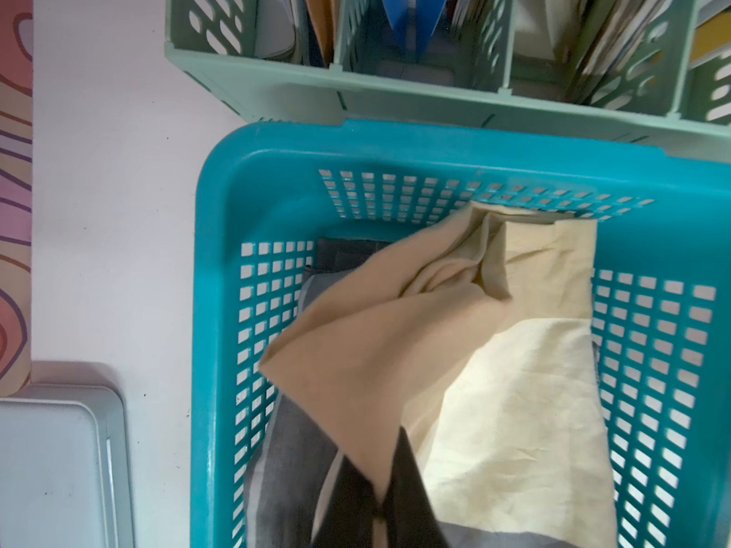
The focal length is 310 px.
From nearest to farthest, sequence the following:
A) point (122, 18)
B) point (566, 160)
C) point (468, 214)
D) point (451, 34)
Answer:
point (566, 160)
point (468, 214)
point (451, 34)
point (122, 18)

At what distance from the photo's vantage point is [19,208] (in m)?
0.293

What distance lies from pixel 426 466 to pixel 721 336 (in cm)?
16.1

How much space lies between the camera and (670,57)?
139 mm

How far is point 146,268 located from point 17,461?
16.6cm

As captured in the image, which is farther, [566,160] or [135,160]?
[135,160]

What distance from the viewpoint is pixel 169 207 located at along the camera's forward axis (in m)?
0.247

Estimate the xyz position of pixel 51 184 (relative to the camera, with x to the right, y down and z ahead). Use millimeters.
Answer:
(-246, -66, 251)

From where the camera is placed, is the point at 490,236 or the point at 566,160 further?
the point at 490,236

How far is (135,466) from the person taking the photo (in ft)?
0.909

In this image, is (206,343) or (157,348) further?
(157,348)

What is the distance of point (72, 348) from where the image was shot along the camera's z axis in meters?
0.267

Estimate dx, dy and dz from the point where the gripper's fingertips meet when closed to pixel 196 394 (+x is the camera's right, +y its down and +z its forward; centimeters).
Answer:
(-8.3, 0.4, 5.1)

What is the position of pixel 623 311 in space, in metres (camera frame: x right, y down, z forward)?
(0.163, 0.022, 0.186)

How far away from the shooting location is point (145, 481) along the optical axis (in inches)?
10.96

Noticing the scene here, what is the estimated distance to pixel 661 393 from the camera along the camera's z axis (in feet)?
0.536

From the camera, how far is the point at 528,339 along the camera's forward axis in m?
0.165

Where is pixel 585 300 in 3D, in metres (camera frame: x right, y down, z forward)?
(0.119, 0.013, 0.160)

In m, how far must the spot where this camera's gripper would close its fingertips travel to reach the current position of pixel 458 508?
0.128

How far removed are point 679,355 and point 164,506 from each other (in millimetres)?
395

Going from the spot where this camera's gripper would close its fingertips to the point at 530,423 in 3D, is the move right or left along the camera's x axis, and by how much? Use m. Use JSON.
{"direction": "right", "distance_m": 0.087}

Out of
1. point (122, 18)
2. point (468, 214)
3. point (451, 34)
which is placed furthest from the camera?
point (122, 18)

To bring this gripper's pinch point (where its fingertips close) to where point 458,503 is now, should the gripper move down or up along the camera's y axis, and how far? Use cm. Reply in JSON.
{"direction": "down", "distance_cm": 7.8}

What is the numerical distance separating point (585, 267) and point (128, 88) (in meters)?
0.332

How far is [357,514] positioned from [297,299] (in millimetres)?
165

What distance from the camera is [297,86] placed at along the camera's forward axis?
0.155 metres

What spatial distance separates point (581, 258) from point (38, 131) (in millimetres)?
389
